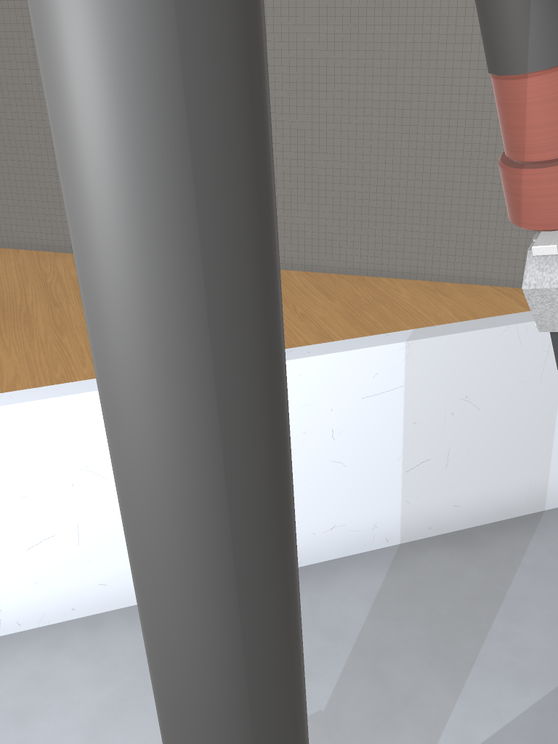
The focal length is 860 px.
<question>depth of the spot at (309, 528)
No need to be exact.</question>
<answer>0.72 m</answer>
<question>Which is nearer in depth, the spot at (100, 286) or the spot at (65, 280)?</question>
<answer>the spot at (100, 286)</answer>
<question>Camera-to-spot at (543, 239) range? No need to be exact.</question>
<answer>0.48 m</answer>
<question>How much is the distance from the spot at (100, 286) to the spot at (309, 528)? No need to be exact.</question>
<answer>0.51 m</answer>
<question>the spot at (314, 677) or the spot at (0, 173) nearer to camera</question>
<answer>the spot at (314, 677)</answer>
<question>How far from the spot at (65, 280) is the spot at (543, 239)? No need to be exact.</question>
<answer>3.18 m</answer>
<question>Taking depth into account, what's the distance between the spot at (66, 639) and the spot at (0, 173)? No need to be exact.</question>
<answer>3.41 m</answer>
